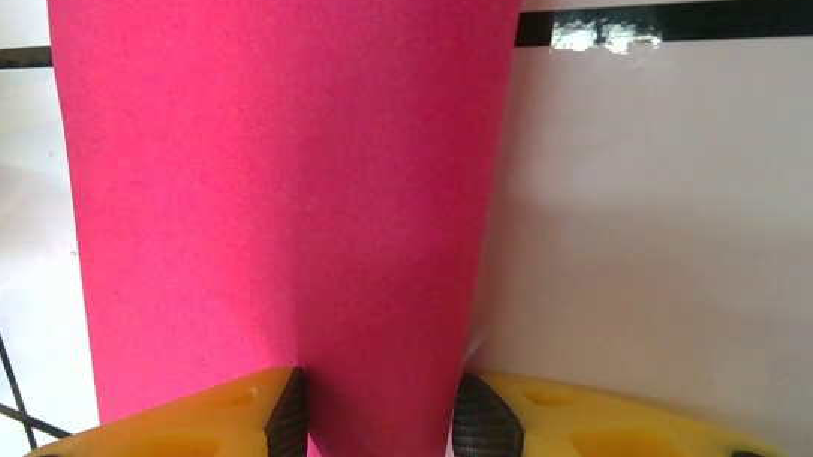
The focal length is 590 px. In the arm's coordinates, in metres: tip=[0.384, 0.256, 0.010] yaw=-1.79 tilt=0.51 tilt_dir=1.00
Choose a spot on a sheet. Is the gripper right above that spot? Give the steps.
Sheet: pixel (295, 96)
Going straight down, the gripper lands at: (394, 394)
Gap right in the image ≈ -0.013 m
Gap up in the image ≈ 0.047 m
Image right, in the arm's axes = (cos(yaw), sin(yaw)) = (cos(-1.79), sin(-1.79)) = (-0.217, -0.976)
Image up, in the arm's axes = (-sin(yaw), cos(yaw)) = (0.976, -0.217)
Move = gap right × image right + gap up × image up = -0.013 × (-0.217, -0.976) + 0.047 × (0.976, -0.217) = (0.049, 0.002) m
Goal = tip + move = (0.384, 0.256) + (0.049, 0.002) = (0.433, 0.258) m
Distance to move = √(0.049² + 0.002²) = 0.049 m
Lined up (within 0.02 m)? 0.049 ≥ 0.02, so no
